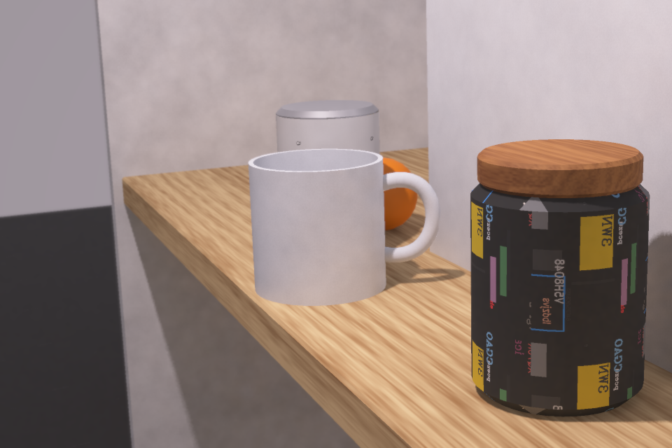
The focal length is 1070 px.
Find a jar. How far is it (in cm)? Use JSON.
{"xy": [559, 275], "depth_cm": 47.3}
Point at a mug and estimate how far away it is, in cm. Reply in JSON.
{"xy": [327, 225], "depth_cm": 66.1}
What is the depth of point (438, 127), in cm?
75.7
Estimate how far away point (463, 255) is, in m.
0.74
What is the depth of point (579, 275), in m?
0.47
